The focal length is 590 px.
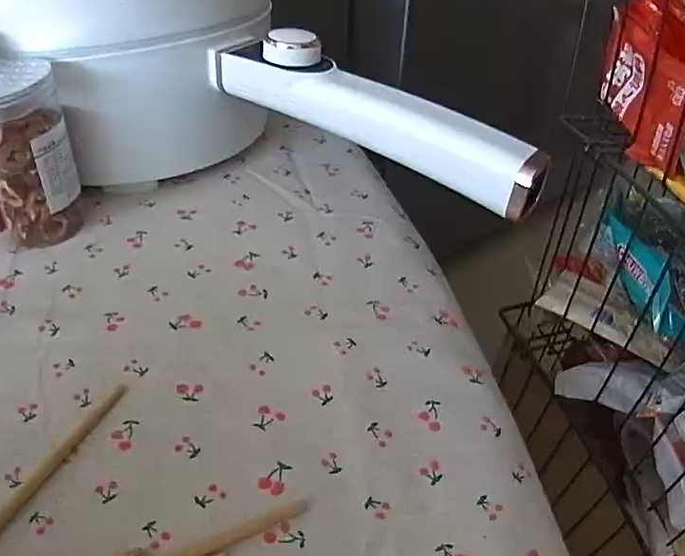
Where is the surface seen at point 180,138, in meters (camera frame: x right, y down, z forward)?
(-0.104, -0.098, 0.386)

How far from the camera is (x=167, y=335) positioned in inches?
11.93

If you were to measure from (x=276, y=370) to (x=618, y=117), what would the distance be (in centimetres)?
27.3

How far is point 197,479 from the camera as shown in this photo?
0.800 feet

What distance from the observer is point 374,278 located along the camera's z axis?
0.363 metres

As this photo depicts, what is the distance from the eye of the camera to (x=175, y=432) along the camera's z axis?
0.261 m

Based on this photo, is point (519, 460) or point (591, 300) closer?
point (519, 460)

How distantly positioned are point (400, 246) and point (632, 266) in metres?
0.158

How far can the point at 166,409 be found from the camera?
0.270m

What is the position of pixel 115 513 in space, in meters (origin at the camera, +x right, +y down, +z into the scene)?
(-0.096, 0.100, 0.223)

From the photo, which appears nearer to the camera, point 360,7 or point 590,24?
point 360,7

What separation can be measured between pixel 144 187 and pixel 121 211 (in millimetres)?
27

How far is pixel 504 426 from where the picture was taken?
0.287m

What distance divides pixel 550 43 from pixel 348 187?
494 millimetres

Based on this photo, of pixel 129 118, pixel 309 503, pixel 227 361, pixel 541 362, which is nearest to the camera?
pixel 309 503

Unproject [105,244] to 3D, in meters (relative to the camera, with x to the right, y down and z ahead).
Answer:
(-0.151, -0.026, 0.361)

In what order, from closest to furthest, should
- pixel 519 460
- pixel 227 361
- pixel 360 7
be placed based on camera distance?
pixel 519 460
pixel 227 361
pixel 360 7

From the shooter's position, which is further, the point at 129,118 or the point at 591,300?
the point at 591,300

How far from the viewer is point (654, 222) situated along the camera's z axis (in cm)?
33.9

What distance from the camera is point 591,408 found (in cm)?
43.1

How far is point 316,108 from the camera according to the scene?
0.334 meters

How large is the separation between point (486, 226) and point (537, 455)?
47.1cm

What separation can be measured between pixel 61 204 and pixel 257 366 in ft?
0.560
